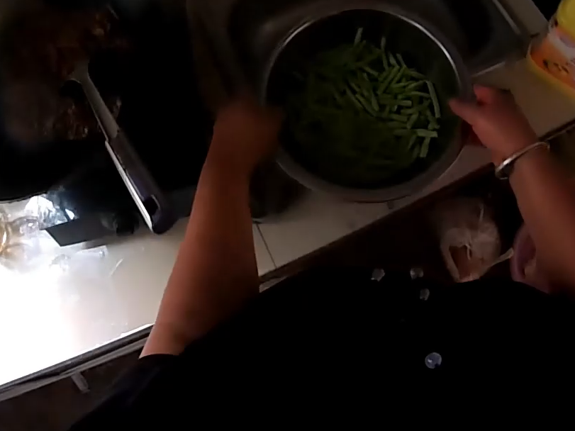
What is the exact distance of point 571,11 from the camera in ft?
1.44

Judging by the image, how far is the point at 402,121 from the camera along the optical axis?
1.762 ft

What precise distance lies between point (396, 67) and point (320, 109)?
116mm

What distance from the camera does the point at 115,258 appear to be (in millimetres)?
649

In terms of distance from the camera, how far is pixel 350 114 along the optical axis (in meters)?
0.54

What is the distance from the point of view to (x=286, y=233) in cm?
62.3

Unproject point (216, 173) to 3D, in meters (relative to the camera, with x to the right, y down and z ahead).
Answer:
(-0.071, -0.041, 0.432)

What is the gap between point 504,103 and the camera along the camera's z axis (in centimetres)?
42.5

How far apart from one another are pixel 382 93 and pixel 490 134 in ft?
0.56

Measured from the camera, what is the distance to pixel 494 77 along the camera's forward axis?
618 millimetres

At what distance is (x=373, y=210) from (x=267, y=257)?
0.547 feet

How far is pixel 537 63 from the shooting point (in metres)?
0.57

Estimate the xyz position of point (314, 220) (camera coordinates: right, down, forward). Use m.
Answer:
(0.038, 0.008, 0.622)

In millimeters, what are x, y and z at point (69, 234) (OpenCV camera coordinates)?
(-334, 36, 612)

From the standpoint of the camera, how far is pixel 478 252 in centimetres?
120.4
